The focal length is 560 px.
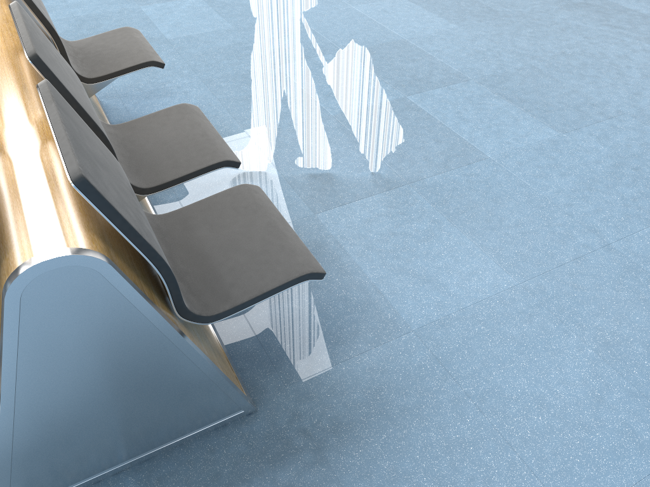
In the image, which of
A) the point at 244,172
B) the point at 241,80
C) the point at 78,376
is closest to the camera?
the point at 78,376

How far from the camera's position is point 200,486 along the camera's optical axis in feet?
5.05

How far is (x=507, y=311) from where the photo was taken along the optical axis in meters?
2.04

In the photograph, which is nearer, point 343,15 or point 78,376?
point 78,376

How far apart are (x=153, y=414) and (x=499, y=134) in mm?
2273

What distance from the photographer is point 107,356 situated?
129cm

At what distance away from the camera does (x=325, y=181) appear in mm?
2638

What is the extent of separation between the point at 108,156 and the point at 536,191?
189 cm

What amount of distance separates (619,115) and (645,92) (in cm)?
39

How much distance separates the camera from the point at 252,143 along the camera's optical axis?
2592 mm

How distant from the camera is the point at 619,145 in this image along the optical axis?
2907 millimetres

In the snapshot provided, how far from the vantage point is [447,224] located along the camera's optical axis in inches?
94.6

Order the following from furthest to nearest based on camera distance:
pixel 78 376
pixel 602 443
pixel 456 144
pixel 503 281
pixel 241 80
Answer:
pixel 241 80 > pixel 456 144 > pixel 503 281 > pixel 602 443 > pixel 78 376

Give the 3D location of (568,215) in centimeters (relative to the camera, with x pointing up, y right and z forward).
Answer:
(12, 106, 246)

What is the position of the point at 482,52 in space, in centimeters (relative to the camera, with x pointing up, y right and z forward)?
(129, 106, 379)

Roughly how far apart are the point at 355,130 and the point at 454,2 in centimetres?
261

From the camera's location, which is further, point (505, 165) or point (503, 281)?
point (505, 165)

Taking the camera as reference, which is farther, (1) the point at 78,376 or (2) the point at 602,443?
(2) the point at 602,443

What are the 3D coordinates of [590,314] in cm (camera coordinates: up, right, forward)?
(-26, 96, 203)

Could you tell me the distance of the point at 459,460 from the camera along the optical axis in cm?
161

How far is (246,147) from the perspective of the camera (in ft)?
8.55

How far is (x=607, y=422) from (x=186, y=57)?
10.4 ft

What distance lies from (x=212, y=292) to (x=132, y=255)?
0.26 meters
